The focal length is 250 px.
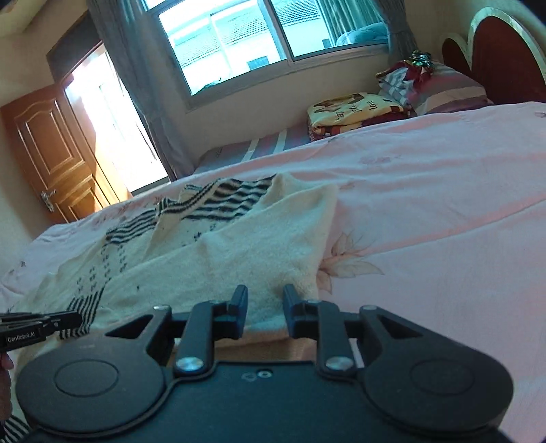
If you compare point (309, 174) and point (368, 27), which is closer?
point (309, 174)

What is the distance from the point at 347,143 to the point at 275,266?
26.2cm

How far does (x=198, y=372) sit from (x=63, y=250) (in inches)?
26.64

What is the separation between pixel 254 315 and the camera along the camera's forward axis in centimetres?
17.4

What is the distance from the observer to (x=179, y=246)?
0.305m

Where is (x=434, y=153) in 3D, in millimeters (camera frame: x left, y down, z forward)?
(-222, -106, 274)

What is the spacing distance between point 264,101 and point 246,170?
60.83 inches

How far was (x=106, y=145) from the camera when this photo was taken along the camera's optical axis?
7.611 ft

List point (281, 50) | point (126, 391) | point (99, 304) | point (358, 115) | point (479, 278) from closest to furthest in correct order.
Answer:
point (126, 391)
point (479, 278)
point (99, 304)
point (358, 115)
point (281, 50)

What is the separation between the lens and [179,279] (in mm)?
244

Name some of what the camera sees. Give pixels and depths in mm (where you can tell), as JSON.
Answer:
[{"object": "sleeve", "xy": [273, 258], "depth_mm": 213}, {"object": "striped cuff", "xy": [85, 306], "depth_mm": 261}, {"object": "brown door", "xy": [51, 153]}]

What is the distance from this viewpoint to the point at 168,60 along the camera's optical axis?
157.6 centimetres

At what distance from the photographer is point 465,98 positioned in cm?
80.1

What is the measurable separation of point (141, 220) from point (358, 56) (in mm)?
1837

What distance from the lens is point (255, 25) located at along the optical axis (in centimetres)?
146.9

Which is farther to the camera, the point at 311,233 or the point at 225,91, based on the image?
the point at 225,91

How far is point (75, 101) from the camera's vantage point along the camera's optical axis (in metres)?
1.828

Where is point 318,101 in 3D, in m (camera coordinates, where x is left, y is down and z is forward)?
(-0.368, -0.952, 1.640)
